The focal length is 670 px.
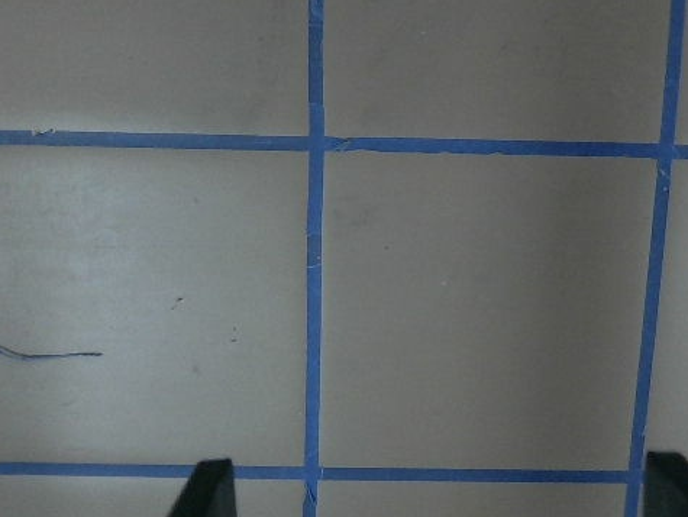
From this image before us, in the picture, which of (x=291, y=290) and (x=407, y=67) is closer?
(x=407, y=67)

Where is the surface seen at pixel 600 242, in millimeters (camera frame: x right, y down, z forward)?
(179, -11, 460)

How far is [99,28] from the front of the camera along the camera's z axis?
1.469 feet

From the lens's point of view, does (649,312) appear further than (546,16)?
Yes

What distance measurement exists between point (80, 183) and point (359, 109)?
0.647 ft

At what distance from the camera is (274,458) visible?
19.83 inches

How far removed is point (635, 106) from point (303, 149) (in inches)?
8.91

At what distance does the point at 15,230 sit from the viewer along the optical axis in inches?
18.83

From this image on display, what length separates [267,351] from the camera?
0.49 metres

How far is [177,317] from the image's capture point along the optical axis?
48.5 centimetres

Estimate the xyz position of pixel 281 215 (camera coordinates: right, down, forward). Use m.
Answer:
(-0.043, -0.030, 0.467)

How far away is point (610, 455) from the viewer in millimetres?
492

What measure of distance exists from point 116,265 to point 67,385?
9.7cm

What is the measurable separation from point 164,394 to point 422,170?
0.24m

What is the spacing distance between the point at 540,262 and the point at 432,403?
12.8 cm

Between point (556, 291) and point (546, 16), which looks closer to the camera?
point (546, 16)

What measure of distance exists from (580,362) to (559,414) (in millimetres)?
42

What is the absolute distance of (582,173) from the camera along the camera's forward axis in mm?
451

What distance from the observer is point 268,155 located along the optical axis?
0.46m

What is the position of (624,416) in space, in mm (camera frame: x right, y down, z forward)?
(205, 115, 485)

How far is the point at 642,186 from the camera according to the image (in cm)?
45.1
